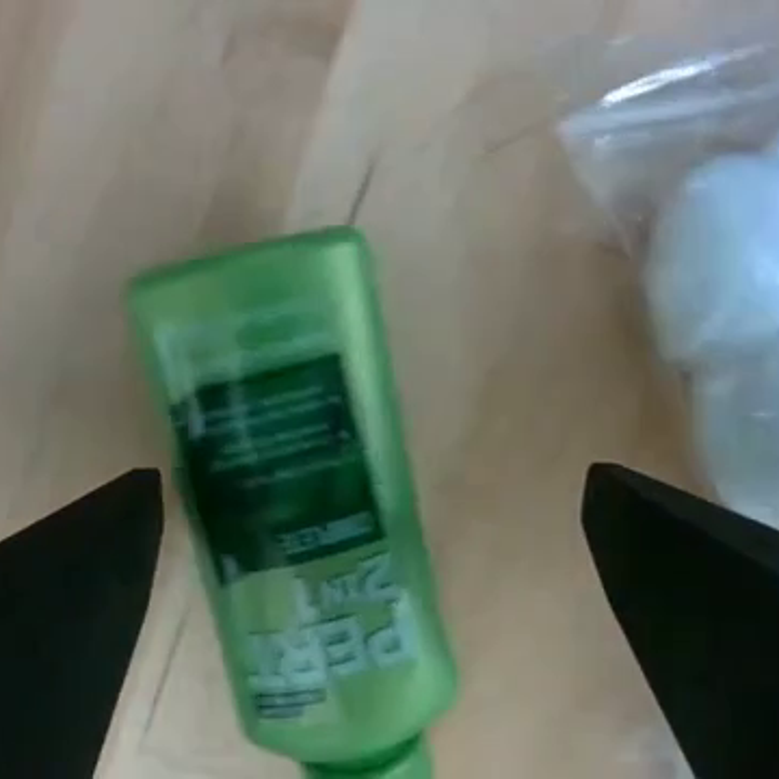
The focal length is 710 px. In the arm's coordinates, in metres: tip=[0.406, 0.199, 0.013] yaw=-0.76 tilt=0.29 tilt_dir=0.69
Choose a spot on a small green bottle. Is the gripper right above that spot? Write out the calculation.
Small green bottle: pixel (282, 520)
Spot straight below the gripper: (390, 507)
Gap right in the picture: about -0.016 m
Gap up in the picture: about 0.001 m
Picture right, in the arm's axes = (cos(yaw), sin(yaw)) = (cos(-0.76), sin(-0.76)) = (0.725, -0.689)
Picture up, in the arm's axes = (-sin(yaw), cos(yaw)) = (0.689, 0.725)
Move = gap right * picture right + gap up * picture up = -0.016 * (0.725, -0.689) + 0.001 * (0.689, 0.725) = (-0.011, 0.012) m
Goal = tip + move = (0.406, 0.199) + (-0.011, 0.012) = (0.395, 0.211) m
Distance to move = sqrt((-0.011)^2 + 0.012^2) = 0.016 m
Lined up (within 0.02 m)? 0.016 < 0.02, so yes
